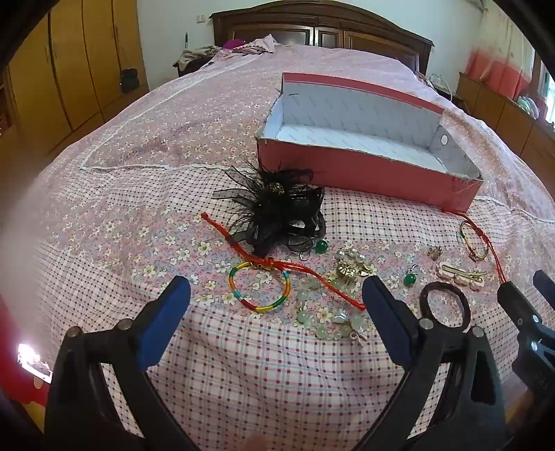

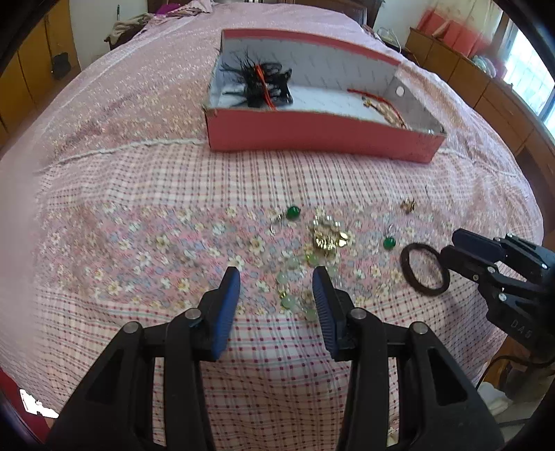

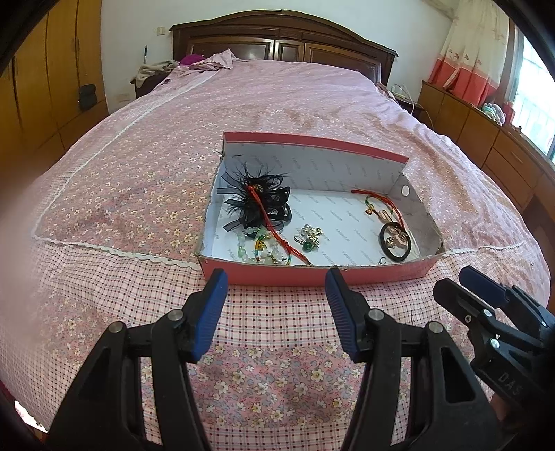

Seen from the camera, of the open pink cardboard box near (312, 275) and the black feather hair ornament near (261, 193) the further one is the black feather hair ornament.
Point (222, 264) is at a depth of 17.2 centimeters.
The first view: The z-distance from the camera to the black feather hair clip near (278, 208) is 15.8 centimeters.
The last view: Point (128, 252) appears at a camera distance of 20.8 centimeters.
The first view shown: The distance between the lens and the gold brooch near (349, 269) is 14.9 centimeters.
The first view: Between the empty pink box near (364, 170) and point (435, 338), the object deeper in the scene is the empty pink box near (364, 170).
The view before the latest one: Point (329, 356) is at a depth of 10.7 centimeters.
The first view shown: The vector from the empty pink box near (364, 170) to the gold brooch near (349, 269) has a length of 9.5 centimeters.
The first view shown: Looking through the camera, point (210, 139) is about 27.8 centimeters away.
